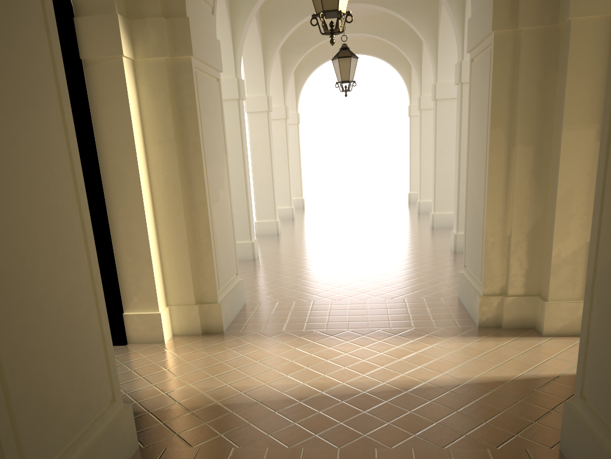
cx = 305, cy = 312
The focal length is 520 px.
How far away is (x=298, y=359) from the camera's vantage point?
6.28 metres

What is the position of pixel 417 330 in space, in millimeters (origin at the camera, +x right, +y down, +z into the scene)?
(1515, 231, 7038)

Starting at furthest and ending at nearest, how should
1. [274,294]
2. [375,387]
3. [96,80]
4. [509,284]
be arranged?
[274,294] > [509,284] > [96,80] > [375,387]

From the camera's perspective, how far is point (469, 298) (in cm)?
757

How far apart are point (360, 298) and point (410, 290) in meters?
0.98

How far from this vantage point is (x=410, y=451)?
425cm

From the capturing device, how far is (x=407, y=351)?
20.8 ft

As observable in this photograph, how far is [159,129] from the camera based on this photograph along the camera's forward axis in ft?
21.7

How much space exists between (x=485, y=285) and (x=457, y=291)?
189 centimetres

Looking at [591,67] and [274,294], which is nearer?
[591,67]

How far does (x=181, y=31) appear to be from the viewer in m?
6.31

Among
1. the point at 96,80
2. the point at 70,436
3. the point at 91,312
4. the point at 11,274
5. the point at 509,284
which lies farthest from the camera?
the point at 509,284

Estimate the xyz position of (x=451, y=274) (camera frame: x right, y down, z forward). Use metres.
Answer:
(2.78, -0.73, 9.92)

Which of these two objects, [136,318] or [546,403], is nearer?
[546,403]

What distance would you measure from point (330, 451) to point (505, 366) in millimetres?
2521

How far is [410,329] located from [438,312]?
2.94ft

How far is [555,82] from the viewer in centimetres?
602

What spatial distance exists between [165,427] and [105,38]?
14.7 feet

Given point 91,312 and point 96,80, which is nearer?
point 91,312

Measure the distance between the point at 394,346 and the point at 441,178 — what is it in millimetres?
10047

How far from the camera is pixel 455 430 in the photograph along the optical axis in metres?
4.53

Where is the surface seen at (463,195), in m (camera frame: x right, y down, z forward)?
(3.49, -2.59, 11.55)

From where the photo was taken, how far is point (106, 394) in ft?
13.5
